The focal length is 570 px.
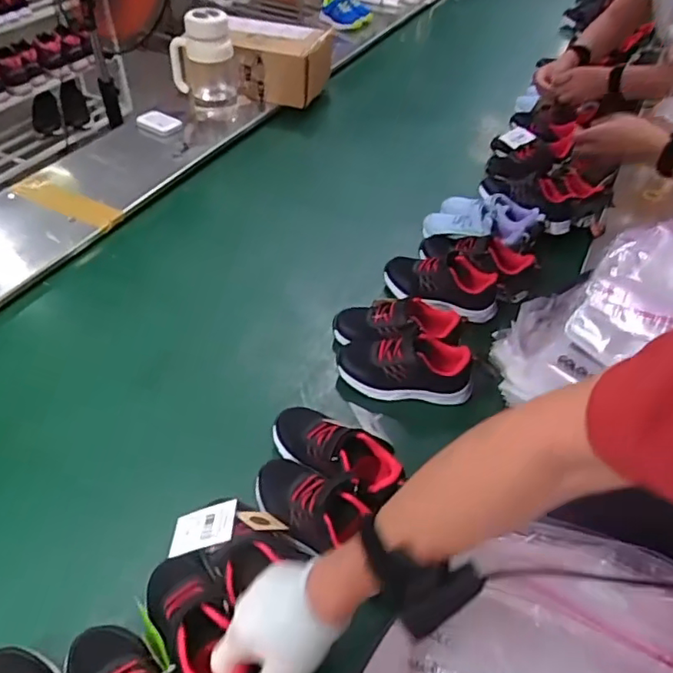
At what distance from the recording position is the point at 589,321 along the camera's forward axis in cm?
71.9

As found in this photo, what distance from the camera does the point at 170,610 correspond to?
53.1cm

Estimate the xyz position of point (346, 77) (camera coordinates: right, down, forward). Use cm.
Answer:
(2.7, -74.0, 164.1)

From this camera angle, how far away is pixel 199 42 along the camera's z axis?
3.764 ft

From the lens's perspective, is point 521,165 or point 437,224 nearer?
point 437,224

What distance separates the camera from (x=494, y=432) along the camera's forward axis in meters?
0.382

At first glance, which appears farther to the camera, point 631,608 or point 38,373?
point 38,373

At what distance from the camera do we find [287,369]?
880 millimetres

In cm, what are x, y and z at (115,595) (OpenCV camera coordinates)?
(-27.1, 31.8, 70.4)

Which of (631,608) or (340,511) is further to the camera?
(340,511)

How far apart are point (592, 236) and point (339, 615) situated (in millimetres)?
848

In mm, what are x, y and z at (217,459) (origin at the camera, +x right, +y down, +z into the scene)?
(-169, 175, 817)

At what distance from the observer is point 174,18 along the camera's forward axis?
99.27 inches

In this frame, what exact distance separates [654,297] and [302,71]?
3.151 ft

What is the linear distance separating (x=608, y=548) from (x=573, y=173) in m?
0.780

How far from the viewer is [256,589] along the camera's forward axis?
487 millimetres

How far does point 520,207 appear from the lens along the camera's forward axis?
1.010 m

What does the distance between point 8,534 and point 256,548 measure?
13.39 inches

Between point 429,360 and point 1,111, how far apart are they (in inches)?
68.87

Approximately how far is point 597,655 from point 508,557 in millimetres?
108

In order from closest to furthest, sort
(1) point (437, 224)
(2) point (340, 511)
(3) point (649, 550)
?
(3) point (649, 550) → (2) point (340, 511) → (1) point (437, 224)

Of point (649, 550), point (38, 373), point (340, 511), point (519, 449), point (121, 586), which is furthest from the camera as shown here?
point (38, 373)

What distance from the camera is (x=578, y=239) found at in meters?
1.011
